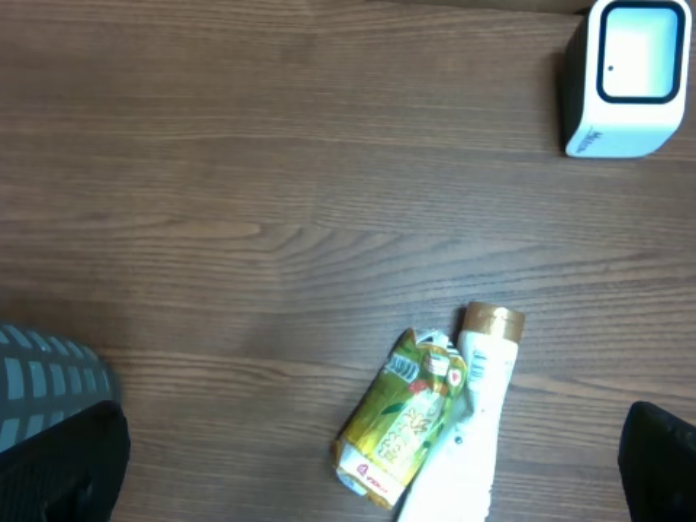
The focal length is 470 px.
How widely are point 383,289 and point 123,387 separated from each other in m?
0.243

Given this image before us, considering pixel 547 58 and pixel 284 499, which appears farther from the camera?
pixel 547 58

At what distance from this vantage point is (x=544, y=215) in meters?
0.440

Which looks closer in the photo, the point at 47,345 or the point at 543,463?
the point at 47,345

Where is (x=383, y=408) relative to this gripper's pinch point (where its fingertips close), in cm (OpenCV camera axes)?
(2.5, 8.2, 27.6)

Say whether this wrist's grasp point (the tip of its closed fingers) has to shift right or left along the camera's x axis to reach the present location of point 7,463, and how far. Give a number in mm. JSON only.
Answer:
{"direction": "left", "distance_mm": 52}

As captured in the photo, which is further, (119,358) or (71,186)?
(71,186)

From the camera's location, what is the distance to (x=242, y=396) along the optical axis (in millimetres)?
411

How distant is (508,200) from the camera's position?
444 millimetres

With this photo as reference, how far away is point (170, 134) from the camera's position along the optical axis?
0.467m

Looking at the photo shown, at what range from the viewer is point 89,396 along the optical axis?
35.2cm

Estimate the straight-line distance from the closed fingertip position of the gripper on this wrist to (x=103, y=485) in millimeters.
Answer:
49

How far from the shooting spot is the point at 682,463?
69 mm

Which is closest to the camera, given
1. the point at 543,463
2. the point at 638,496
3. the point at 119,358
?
the point at 638,496

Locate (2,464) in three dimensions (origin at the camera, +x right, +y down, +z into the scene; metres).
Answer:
(-0.049, 0.029, 0.068)

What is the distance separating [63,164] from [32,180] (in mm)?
32

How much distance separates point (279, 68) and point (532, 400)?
399mm

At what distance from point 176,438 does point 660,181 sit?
50.7 centimetres

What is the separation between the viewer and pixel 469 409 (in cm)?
36.0

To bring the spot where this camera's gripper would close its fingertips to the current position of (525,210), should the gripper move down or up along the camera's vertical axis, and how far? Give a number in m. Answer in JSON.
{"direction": "up", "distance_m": 0.082}

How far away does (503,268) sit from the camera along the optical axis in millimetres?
429

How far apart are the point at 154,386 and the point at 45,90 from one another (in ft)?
1.042

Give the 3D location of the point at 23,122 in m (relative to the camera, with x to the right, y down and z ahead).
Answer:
(-0.319, -0.137, 0.474)

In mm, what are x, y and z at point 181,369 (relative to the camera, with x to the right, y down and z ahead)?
(-145, 95, 418)

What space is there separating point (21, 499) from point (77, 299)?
0.416m

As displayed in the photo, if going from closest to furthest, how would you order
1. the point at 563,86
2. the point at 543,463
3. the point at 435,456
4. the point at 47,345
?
the point at 47,345
the point at 435,456
the point at 543,463
the point at 563,86

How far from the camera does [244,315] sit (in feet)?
1.399
